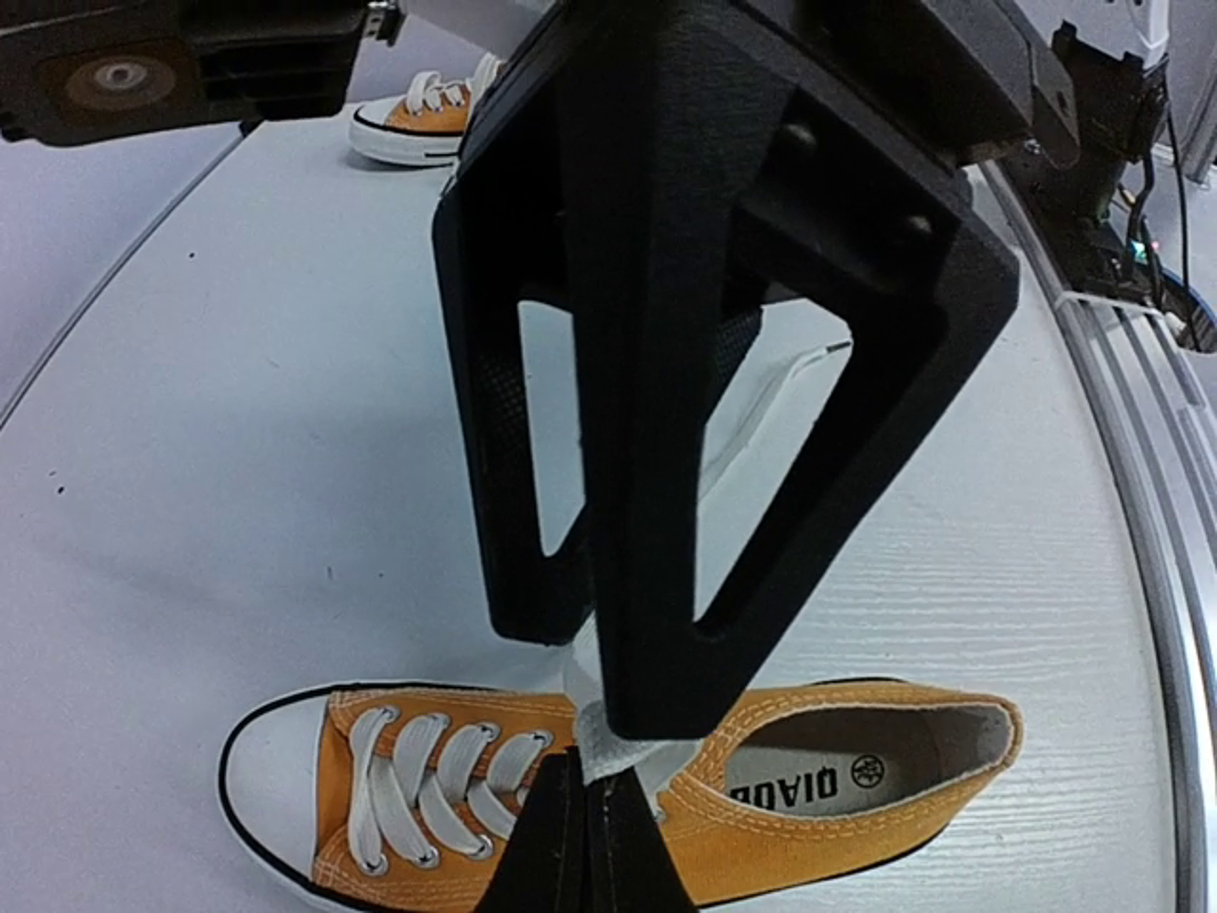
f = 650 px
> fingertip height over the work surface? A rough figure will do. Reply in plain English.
I'd estimate 0.13 metres.
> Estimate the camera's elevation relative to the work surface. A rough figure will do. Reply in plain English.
It's 0.23 metres up.
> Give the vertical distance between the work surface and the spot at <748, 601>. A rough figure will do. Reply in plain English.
Its height is 0.16 metres.
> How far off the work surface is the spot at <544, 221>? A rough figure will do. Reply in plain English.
It's 0.17 metres up.
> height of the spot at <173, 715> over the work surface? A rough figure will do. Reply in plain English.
Its height is 0.00 metres.
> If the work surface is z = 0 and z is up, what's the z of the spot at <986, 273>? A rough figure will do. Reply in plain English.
Its height is 0.19 metres.
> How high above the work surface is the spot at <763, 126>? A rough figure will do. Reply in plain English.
It's 0.21 metres up.
